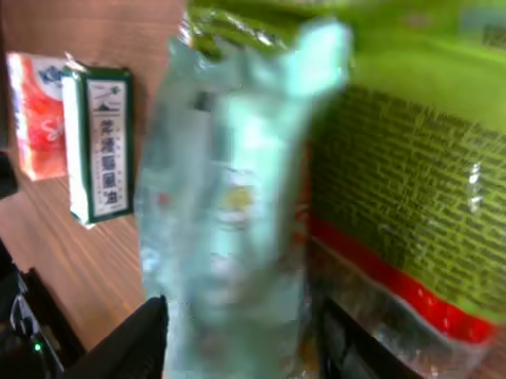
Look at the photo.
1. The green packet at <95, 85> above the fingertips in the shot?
yes
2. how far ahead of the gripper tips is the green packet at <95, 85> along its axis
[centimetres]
12.6
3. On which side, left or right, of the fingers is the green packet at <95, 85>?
left
